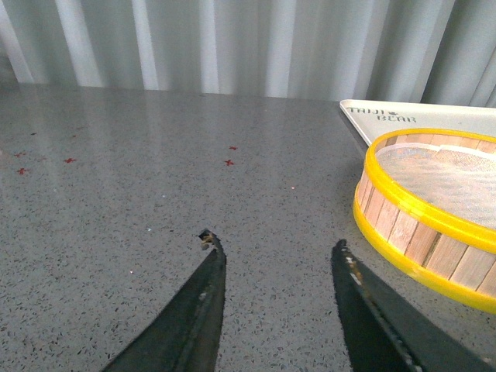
What's the approach distance from the fingertips to the steamer basket near <446, 251>, in inches? No need to be exact.
approximately 4 inches
Check: the steamer basket near <446, 251> lies to the left of the end effector?
no
